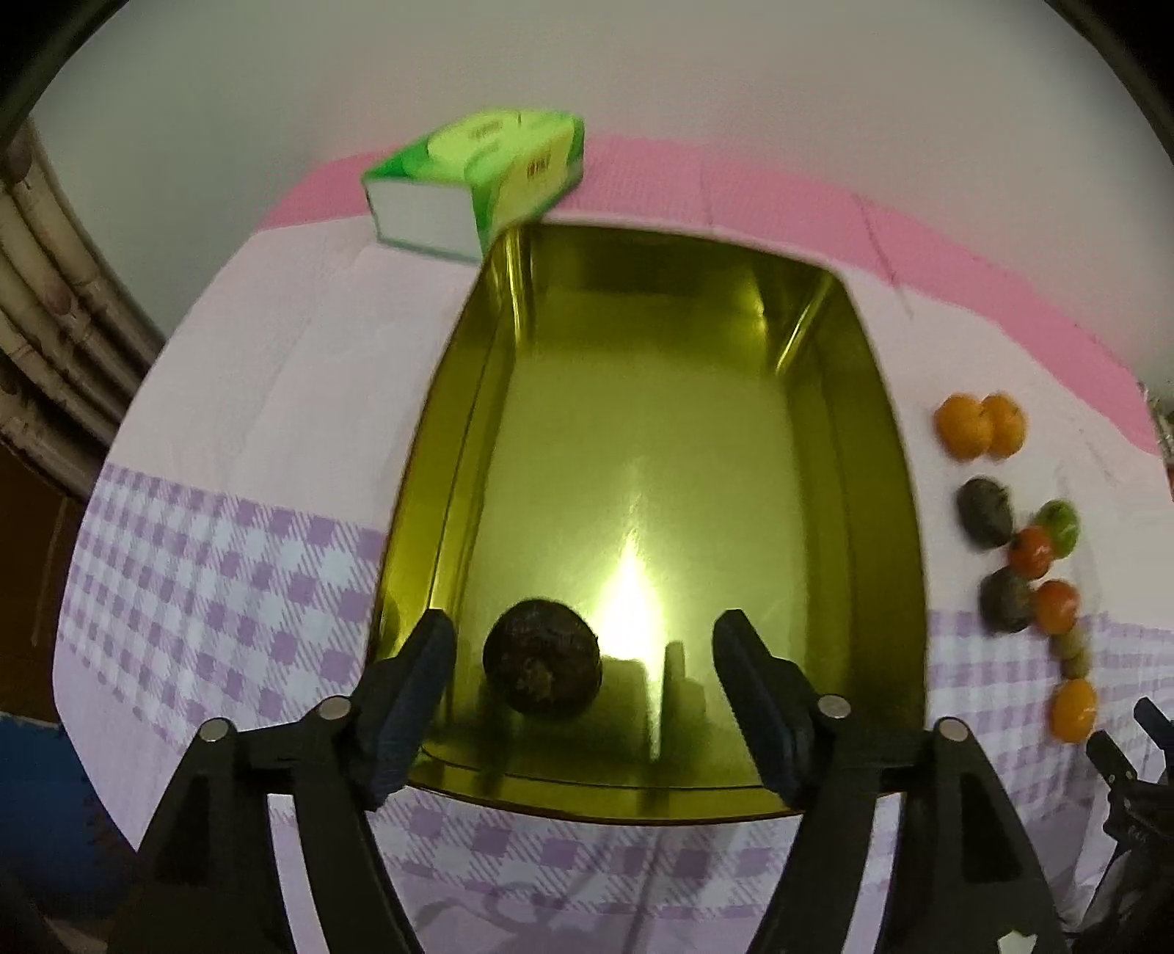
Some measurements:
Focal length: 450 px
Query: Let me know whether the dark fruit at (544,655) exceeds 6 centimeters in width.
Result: no
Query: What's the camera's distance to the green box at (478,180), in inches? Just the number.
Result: 7.7
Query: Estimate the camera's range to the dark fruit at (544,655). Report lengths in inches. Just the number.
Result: 5.3
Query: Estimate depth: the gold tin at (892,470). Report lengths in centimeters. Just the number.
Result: 14.8
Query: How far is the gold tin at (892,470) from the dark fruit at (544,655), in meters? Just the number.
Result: 0.147
